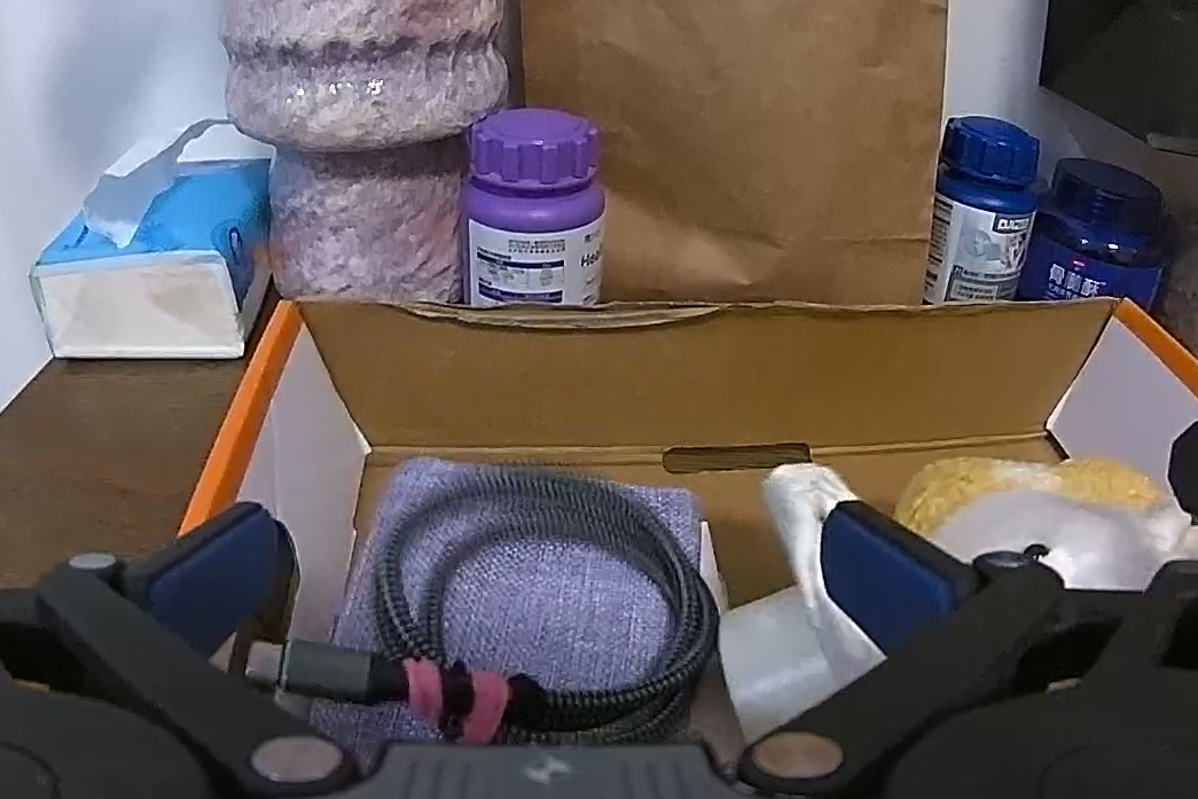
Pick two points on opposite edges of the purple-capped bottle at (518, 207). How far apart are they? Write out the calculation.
Real size ~ 6.0 cm
Opposite edges: (464, 207), (604, 207)
Size in pixels = 604 - 464 = 140 px
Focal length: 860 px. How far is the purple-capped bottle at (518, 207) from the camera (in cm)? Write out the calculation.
Depth = focal length * real size / size in pixels = 860 * 6.0 / 140 = 36.9 cm
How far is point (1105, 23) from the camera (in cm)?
34.0
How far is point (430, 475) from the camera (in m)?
0.265
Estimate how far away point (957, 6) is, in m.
0.409
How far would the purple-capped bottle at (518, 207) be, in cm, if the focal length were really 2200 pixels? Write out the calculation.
Depth = focal length * real size / size in pixels = 2200 * 6.0 / 140 = 94.3 cm
